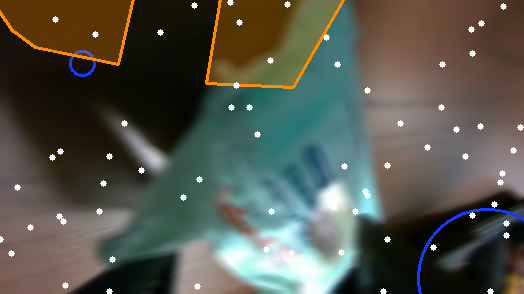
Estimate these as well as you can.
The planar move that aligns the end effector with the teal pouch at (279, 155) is 0 cm right and 4 cm up.
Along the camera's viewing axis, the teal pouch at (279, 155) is 6 cm out.
